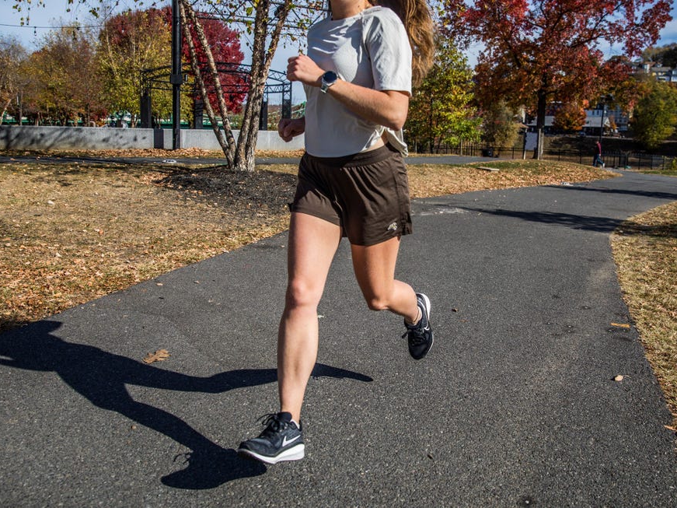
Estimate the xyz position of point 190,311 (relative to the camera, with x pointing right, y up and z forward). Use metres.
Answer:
(-1.09, -0.42, 4.54)

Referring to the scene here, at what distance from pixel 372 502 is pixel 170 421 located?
108 centimetres

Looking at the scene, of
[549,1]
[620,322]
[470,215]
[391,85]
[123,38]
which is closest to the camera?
[391,85]

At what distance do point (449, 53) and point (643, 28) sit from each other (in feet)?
46.5

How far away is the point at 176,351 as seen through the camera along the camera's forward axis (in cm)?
374

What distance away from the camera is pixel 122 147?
19220mm

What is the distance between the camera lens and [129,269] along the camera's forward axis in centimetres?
562

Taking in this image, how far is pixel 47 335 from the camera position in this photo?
154 inches

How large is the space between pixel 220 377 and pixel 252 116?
27.7 ft

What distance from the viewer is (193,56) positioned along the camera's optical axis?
37.8 feet

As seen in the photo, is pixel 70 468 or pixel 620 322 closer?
pixel 70 468

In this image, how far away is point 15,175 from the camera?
1093cm

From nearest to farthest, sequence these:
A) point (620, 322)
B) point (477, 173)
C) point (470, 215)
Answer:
point (620, 322), point (470, 215), point (477, 173)

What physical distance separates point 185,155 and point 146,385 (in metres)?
15.7

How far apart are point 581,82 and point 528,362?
20.2 meters

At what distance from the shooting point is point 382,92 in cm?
240

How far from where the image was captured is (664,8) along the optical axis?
803 inches

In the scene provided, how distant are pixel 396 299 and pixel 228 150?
29.5 feet

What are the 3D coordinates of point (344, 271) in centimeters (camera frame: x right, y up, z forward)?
(6, -17, 593)

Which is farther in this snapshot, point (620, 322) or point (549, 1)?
point (549, 1)

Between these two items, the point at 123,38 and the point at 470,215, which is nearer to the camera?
the point at 470,215

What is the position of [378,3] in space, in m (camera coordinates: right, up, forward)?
(0.18, 1.13, 2.76)

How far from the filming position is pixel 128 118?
42055mm
